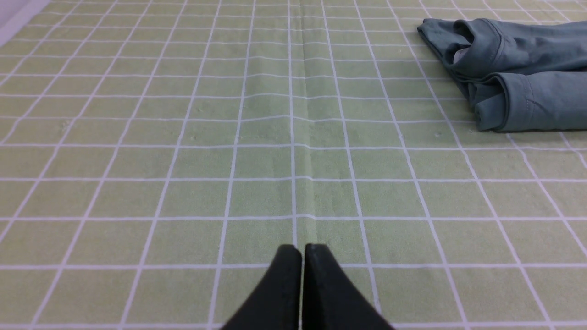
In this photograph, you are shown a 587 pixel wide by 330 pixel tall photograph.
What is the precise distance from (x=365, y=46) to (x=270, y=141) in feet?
0.69

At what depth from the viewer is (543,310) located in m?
0.24

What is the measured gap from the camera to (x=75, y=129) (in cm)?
34.5

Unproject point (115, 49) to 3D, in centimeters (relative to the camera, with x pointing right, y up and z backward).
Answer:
(-19.8, 13.3, -45.7)

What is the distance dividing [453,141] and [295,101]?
0.476 ft

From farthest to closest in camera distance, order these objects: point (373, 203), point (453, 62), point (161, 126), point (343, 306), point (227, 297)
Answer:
point (453, 62) → point (161, 126) → point (373, 203) → point (227, 297) → point (343, 306)

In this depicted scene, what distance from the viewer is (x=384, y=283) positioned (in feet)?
0.81

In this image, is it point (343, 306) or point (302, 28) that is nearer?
point (343, 306)

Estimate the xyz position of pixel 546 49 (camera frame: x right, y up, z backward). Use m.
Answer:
(0.228, 0.110, -0.378)

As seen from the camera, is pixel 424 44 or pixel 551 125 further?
pixel 424 44

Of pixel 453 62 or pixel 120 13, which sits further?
pixel 120 13

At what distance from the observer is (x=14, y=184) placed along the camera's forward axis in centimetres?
29.4

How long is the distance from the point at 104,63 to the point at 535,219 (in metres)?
0.42

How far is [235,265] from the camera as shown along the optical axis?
24.9 centimetres

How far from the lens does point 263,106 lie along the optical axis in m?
0.38

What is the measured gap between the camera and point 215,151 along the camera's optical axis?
32.8cm

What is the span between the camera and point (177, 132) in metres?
0.34

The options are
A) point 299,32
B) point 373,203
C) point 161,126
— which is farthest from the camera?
point 299,32

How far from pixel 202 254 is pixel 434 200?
166 millimetres

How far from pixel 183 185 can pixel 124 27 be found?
11.80 inches

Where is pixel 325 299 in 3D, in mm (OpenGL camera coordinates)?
(6, -26, -85)

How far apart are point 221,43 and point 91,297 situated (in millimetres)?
327

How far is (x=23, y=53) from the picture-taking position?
0.44m
